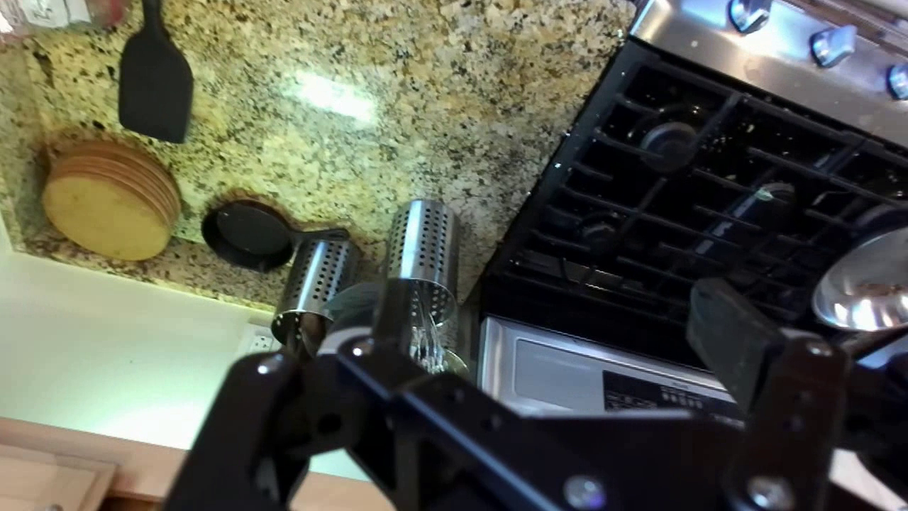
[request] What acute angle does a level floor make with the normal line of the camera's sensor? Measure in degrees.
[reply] 45
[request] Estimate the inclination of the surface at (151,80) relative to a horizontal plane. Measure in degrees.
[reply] 4
